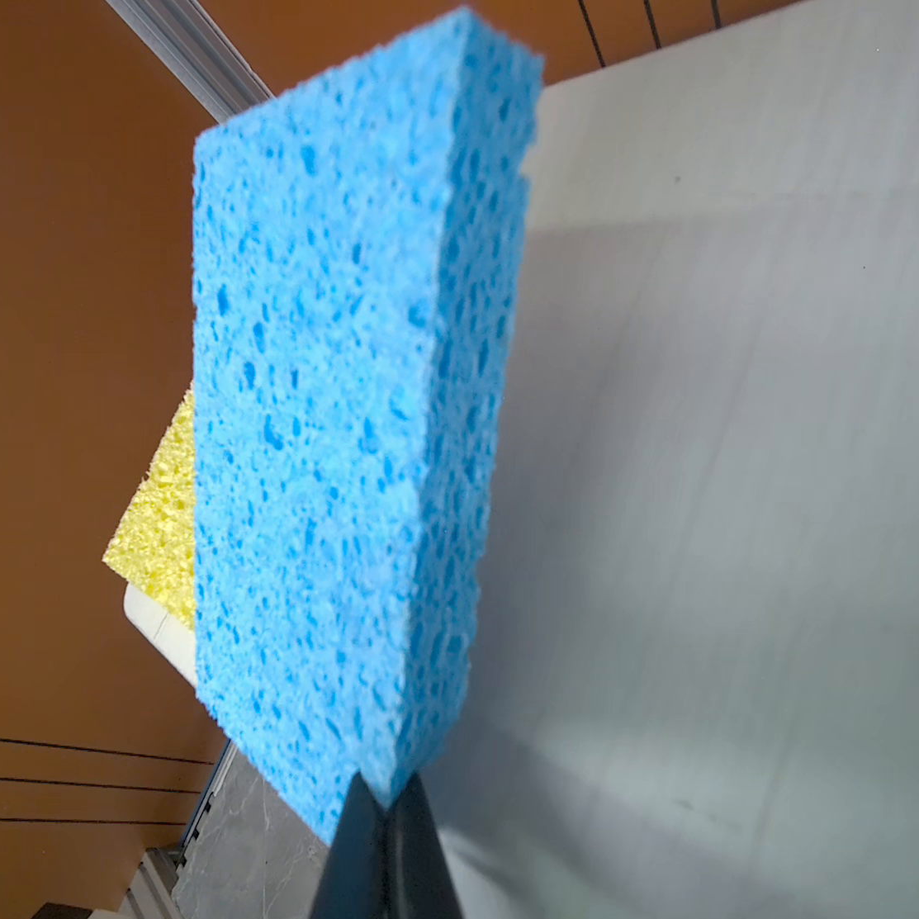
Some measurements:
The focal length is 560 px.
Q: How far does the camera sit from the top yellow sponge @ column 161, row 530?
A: 178mm.
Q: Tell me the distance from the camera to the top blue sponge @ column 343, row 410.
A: 81mm.
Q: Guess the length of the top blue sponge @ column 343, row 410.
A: 112mm.
